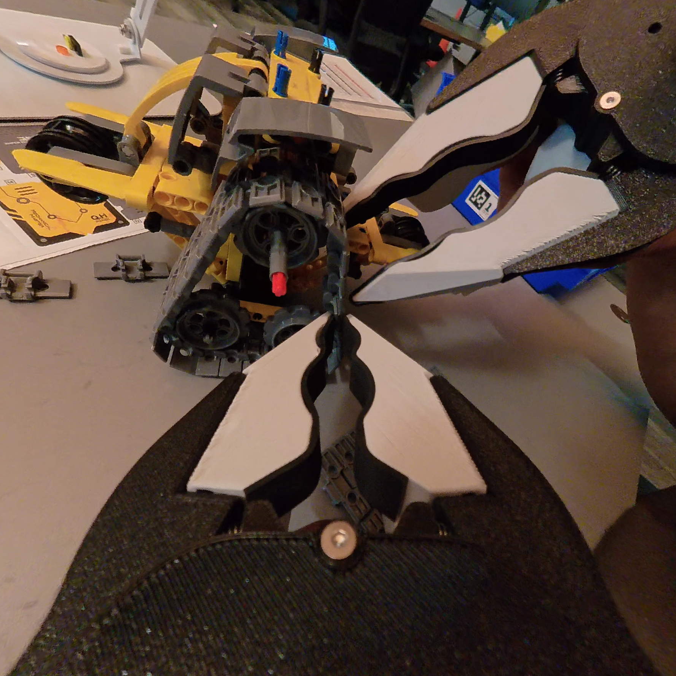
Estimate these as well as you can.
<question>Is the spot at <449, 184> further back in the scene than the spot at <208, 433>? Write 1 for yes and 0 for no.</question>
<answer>1</answer>
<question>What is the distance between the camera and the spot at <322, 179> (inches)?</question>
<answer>4.5 in</answer>
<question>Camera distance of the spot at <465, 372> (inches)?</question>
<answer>9.7 in</answer>
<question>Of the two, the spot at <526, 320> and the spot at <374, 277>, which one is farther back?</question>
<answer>The spot at <526, 320></answer>
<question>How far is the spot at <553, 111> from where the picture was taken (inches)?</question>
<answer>5.0 in</answer>
